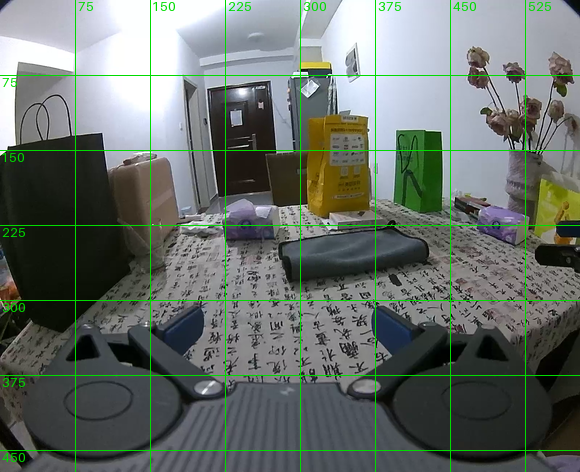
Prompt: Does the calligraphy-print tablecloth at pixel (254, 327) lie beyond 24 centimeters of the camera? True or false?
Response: true

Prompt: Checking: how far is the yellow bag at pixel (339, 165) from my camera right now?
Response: 75.3 centimeters

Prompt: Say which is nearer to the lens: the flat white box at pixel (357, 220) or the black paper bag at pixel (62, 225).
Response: the black paper bag

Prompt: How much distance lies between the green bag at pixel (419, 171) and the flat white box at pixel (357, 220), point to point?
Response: 30.1 centimeters

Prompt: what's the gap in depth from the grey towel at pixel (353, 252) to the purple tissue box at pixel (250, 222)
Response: 13.9 centimeters

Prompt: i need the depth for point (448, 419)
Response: 4.2 centimeters

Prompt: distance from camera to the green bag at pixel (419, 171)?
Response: 78.3 centimeters

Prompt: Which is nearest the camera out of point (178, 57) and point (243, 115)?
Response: point (178, 57)

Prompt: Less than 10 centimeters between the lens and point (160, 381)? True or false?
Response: true

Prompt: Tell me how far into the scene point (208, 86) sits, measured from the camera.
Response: 428.2 centimeters

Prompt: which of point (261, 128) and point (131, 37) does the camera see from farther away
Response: point (261, 128)

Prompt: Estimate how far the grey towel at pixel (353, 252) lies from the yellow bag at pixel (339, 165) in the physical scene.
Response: 32.8 centimeters

